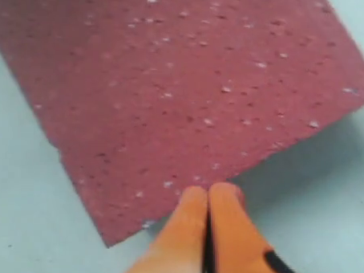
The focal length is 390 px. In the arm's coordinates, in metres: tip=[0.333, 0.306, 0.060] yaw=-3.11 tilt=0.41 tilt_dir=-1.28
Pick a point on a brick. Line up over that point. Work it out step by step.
Brick: at (172, 54)
Where the gripper would land: (224, 181)
Error right in the image: about -0.017 m
Error up in the image: about 0.054 m
Image right, in the arm's axes = (cos(yaw), sin(yaw)) = (cos(-3.11), sin(-3.11)) = (-1.000, -0.032)
Image up, in the arm's axes = (-sin(yaw), cos(yaw)) = (0.032, -1.000)
Move = error right * image right + error up * image up = -0.017 * (-1.000, -0.032) + 0.054 * (0.032, -1.000) = (0.019, -0.053) m
Goal = tip + move = (0.333, 0.306) + (0.019, -0.053) = (0.352, 0.253) m
Length of the move = sqrt(0.019^2 + (-0.053)^2) = 0.056 m
Lined up before the move (within 0.02 m)? 0.056 >= 0.02, so no
